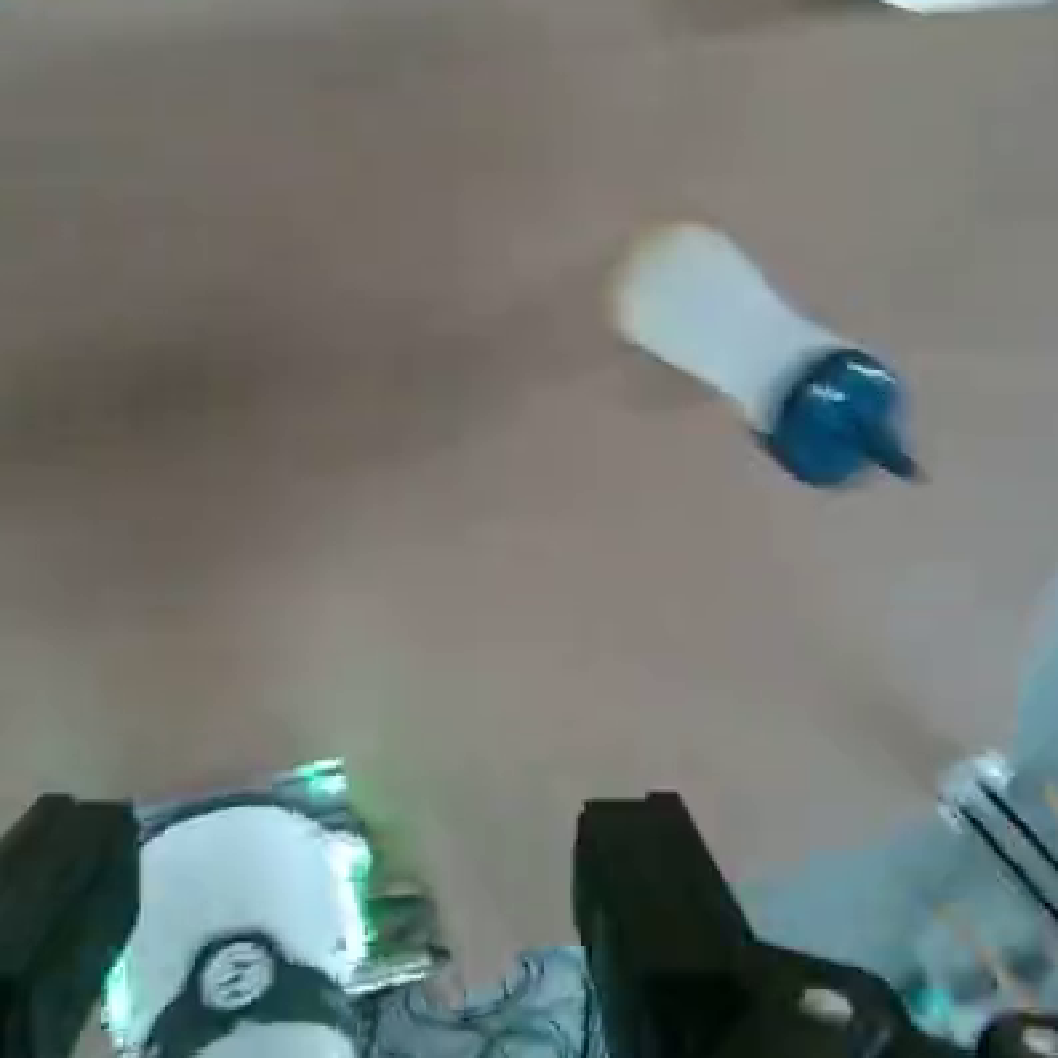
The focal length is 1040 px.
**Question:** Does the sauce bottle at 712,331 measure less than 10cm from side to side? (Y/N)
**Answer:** Y.

